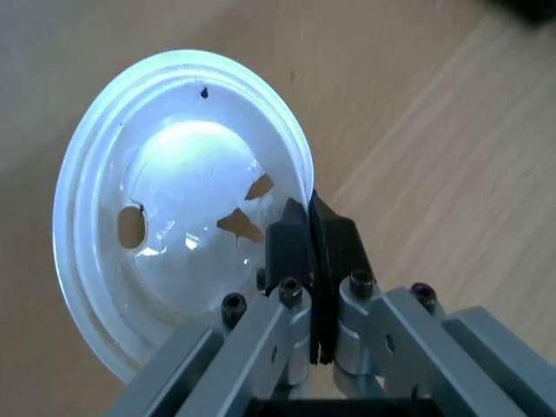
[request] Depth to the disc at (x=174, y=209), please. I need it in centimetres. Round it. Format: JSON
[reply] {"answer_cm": 15}
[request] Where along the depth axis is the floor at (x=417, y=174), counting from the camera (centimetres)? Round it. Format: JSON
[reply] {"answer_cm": 17}
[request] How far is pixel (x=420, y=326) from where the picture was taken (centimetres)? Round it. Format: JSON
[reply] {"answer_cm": 7}
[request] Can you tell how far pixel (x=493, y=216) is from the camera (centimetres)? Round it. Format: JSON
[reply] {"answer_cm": 17}
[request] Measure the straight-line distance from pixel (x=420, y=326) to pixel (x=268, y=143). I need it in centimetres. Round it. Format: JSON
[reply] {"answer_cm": 10}
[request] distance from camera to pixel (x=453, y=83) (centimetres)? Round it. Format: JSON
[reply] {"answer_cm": 20}
